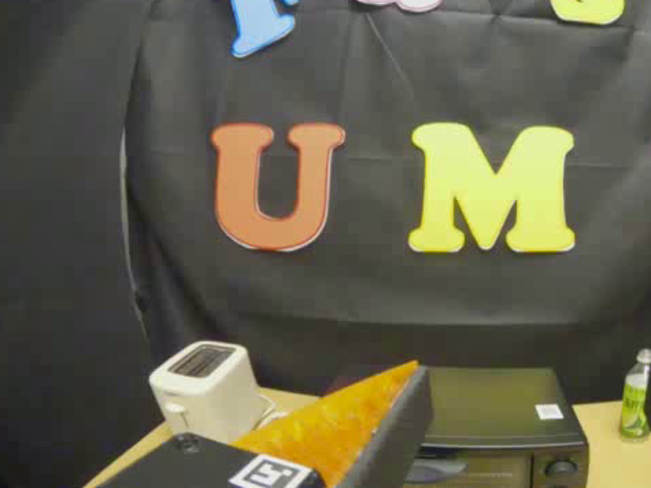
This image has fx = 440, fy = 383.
Measured from the camera, the white toaster at (207, 388) is 0.640 metres away.
Pixel (328, 204) lies at roughly 0.941 metres from the camera.
Measured from the camera, the farther of pixel (631, 147) and the black toaster oven at (498, 447) is pixel (631, 147).
The actual distance between the white toaster at (207, 388) and the black toaster oven at (498, 447) is close to 0.436 metres.
Looking through the camera, pixel (391, 416) is about 0.118 metres away.
From the viewpoint of this photo, pixel (620, 369) is 0.771 metres away.
